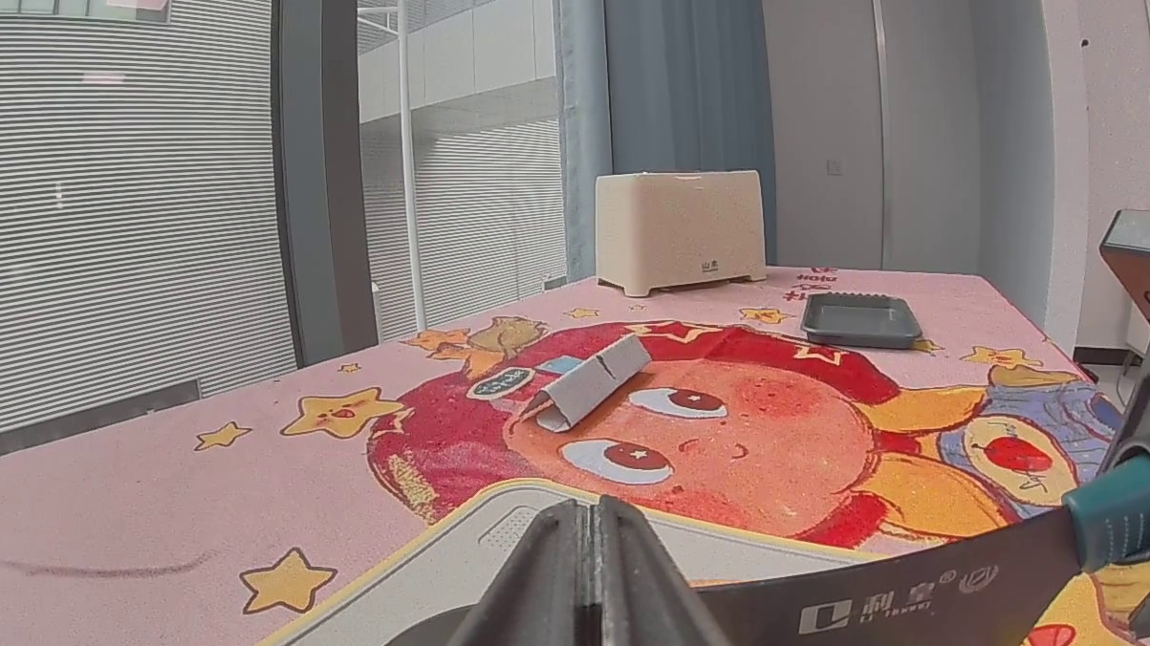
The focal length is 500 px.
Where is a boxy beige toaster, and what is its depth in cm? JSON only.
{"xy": [671, 230], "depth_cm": 64.7}
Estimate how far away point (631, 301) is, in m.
0.62
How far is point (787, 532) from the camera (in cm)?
17.7
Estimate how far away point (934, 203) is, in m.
2.18
